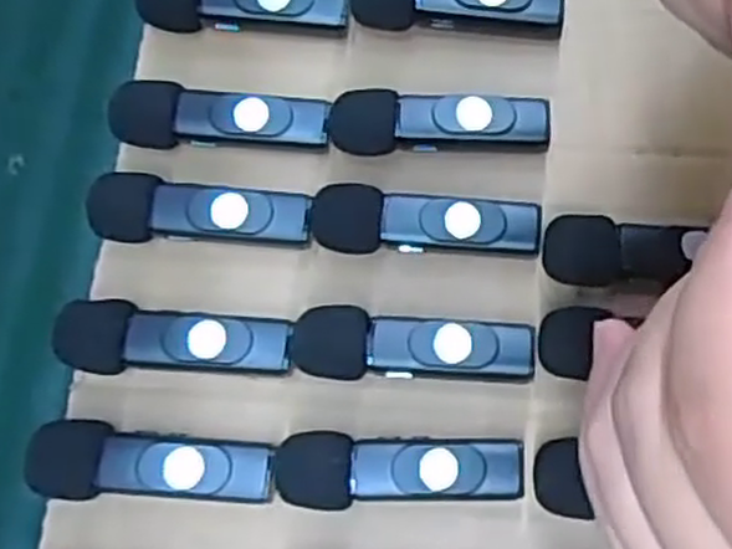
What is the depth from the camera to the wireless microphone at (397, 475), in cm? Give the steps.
Opposite edges: (271, 470), (522, 470)
Real size across the view ≈ 6.7 cm
Size in pixels = 522 − 271 = 251 px
Focal length ≈ 910 px
Depth = focal length × real size ÷ size in pixels = 910 × 6.7 ÷ 251 = 24.3 cm
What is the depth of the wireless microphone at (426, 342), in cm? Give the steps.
Opposite edges: (288, 342), (535, 343)
Real size across the view ≈ 6.8 cm
Size in pixels = √((535 − 288)² + (343 − 342)²) = 247 px
Depth = focal length × real size ÷ size in pixels = 910 × 6.8 ÷ 247 = 25.1 cm
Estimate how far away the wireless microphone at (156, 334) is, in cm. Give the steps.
Opposite edges: (51, 336), (291, 336)
Real size across the view ≈ 6.7 cm
Size in pixels = 291 − 51 = 240 px
Depth = focal length × real size ÷ size in pixels = 910 × 6.7 ÷ 240 = 25.4 cm
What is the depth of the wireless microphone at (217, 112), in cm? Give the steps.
Opposite edges: (107, 114), (328, 114)
Real size across the view ≈ 6.6 cm
Size in pixels = 328 − 107 = 221 px
Depth = focal length × real size ÷ size in pixels = 910 × 6.6 ÷ 221 = 27.2 cm
